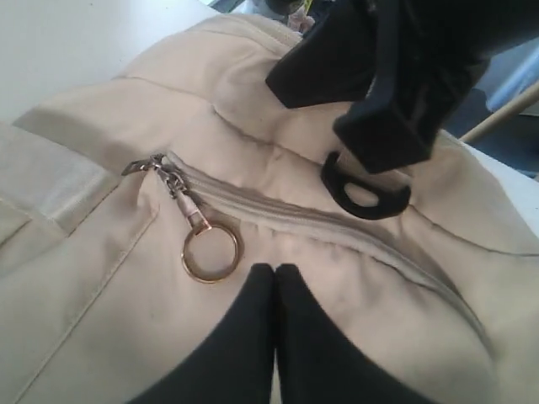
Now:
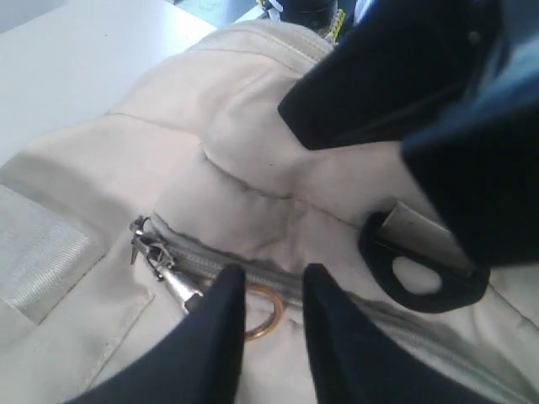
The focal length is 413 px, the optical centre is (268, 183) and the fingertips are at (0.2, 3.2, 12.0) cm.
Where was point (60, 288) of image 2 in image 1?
[86, 207]
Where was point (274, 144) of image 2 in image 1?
[262, 103]
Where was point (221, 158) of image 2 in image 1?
[225, 112]
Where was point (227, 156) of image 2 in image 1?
[230, 110]
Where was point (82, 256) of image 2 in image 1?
[102, 184]
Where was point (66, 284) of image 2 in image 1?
[90, 205]
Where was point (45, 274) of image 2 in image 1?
[76, 196]
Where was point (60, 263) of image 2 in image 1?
[86, 188]
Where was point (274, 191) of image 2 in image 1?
[261, 138]
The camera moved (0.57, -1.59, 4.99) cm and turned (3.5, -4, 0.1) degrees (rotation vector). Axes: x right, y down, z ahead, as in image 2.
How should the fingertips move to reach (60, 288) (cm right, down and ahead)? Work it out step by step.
Match in image 1: (86, 207)
Lens distortion: small
Without the rotation = (86, 207) rotated by (-3.5, 4, -0.1) degrees = (119, 232)
Disparity in x = 119 - 60 = 59 px
Pixels from centre = 119 - 268 = -149 px
Depth = (focal length * move right - pixels from centre * move ahead) / disparity = (413 * 0.57 - (-149) * 4.99) / 59 = (235.41 - (-743.51)) / 59 = 978.92 / 59 = 16.6 cm
Right of the camera ~ -8.2 cm
Down from the camera ~ 4.2 cm
From the fingertips = (right, down, depth) - fingertips = (-8.2, 4.2, 16.6) - (0.2, 3.2, 12.0) = (-8.4, 1.0, 4.6) cm
Would the fingertips close on that exact spot? no
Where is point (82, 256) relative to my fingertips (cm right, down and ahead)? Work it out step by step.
Match in image 1: (102, 184)
Lens distortion: small
Without the rotation = (102, 184) rotated by (-3.5, 4, -0.1) degrees = (134, 209)
Disparity in x = 134 - 82 = 52 px
Pixels from centre = 134 - 268 = -134 px
Depth = (focal length * move right - pixels from centre * move ahead) / disparity = (413 * 0.57 - (-134) * 4.99) / 52 = (235.41 - (-668.66)) / 52 = 904.07 / 52 = 17.4 cm
Right of the camera ~ -7.7 cm
Down from the camera ~ 3.0 cm
From the fingertips = (right, down, depth) - fingertips = (-7.7, 3.0, 17.4) - (0.2, 3.2, 12.0) = (-7.9, -0.2, 5.4) cm
Would the fingertips close on that exact spot? no
